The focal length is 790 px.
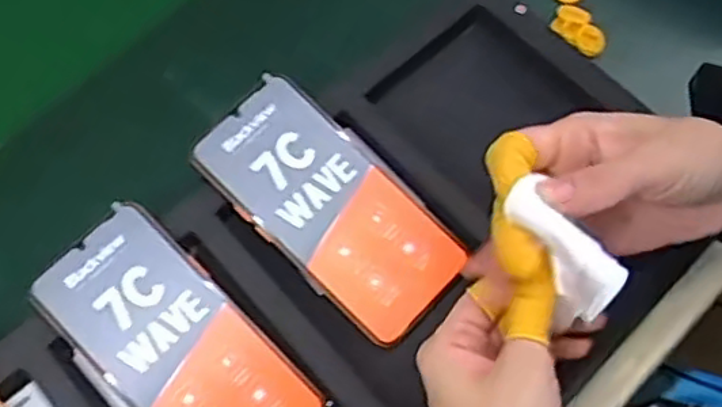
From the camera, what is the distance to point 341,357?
43.2 centimetres

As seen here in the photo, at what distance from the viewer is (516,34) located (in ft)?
1.64

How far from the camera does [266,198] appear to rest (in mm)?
452

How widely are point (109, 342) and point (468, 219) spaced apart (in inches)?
8.18

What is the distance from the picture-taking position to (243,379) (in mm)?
425

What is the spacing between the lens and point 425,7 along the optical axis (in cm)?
53.2

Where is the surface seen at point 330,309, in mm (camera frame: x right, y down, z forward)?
(-17, 59, 441)

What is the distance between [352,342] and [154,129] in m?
0.20

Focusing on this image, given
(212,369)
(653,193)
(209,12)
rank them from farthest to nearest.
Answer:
(209,12), (212,369), (653,193)

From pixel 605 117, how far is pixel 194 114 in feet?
0.88

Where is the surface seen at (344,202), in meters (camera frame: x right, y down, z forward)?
(-0.010, 0.000, 0.453)

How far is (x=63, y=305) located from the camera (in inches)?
16.82

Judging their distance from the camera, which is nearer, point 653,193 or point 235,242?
point 653,193

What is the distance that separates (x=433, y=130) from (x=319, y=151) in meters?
0.07

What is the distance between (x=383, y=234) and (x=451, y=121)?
0.289ft

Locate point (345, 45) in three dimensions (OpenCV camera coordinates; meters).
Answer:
(-0.011, -0.106, 0.531)

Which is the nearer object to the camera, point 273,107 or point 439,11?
point 273,107

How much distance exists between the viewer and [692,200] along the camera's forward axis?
0.35 meters

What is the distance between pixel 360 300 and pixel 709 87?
8.53 inches

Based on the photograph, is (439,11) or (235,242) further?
(439,11)

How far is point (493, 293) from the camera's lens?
1.201 ft

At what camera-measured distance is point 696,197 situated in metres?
0.35

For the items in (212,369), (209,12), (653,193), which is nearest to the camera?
(653,193)
